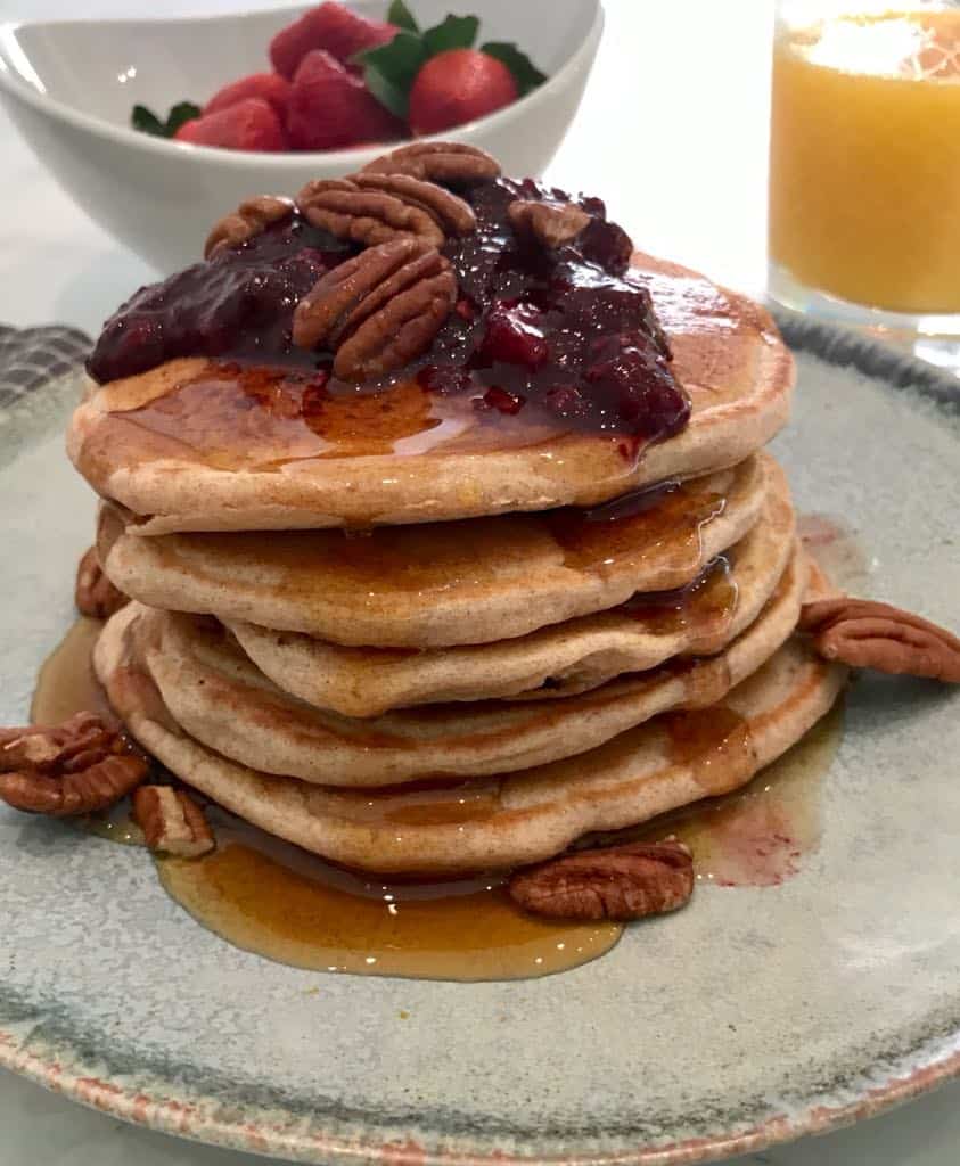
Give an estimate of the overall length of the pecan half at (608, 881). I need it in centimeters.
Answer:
2.9
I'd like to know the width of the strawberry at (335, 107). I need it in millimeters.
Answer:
30
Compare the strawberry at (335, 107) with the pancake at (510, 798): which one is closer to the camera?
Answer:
pancake
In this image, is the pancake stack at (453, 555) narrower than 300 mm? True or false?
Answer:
True.
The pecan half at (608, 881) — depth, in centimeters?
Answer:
31.3
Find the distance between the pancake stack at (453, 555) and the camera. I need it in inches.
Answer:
12.2
